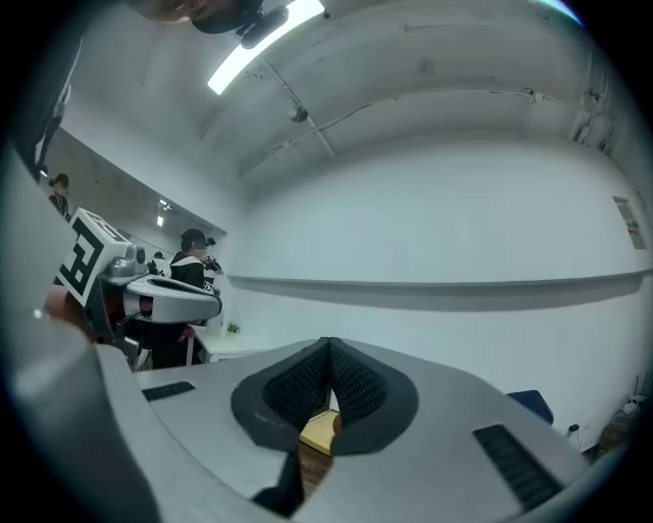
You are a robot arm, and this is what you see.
**how far apart the point at (x=242, y=258) and the point at (x=250, y=250)
Use metres. Roughly is fine.**
0.2 m.

**Depth comparison between the point at (x=402, y=209) and the point at (x=381, y=181): which is farther?**
The point at (x=381, y=181).

**Say how far the point at (x=405, y=328) is from the point at (x=402, y=209). Use metres. Roughly is fine.**
0.8 m.

**What's the distance to the point at (x=242, y=258) from the camera position in metres? Roughly is fine.**
1.9 m.

**Distance of the point at (x=273, y=335) from the lens in metres? Roughly is fine.**
1.4 m.

